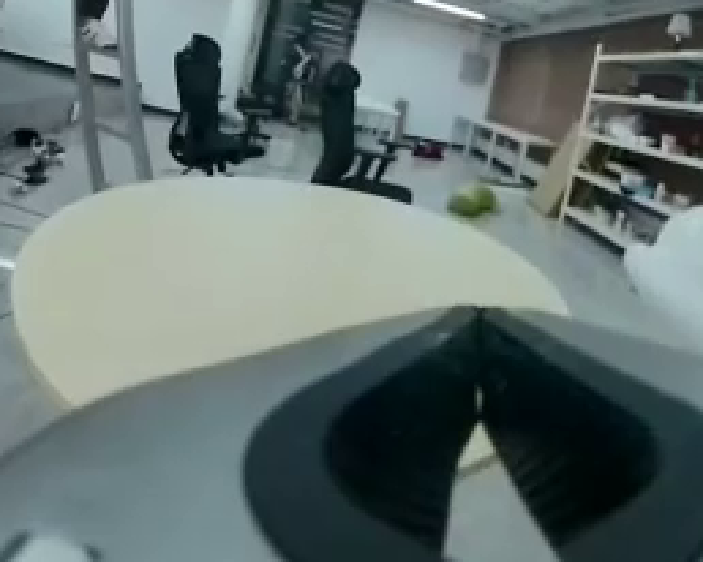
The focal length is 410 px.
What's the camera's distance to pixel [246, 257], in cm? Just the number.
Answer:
71.9
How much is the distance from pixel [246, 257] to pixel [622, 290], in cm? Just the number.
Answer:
253.7
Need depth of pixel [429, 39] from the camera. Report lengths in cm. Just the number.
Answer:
439.1
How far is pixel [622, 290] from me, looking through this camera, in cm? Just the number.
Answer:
240.0
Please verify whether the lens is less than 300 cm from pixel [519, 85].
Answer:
No
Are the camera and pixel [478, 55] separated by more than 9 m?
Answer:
No
